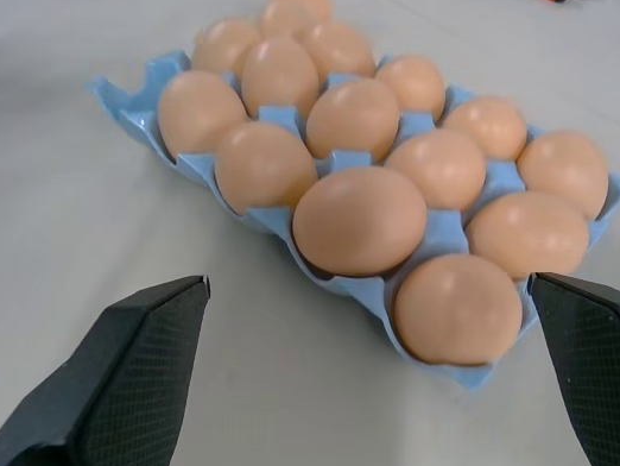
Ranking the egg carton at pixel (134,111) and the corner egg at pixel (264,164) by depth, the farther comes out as the egg carton.
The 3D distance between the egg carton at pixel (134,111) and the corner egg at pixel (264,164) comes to 9.6 cm.
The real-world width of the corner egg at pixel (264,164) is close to 3.8 cm.
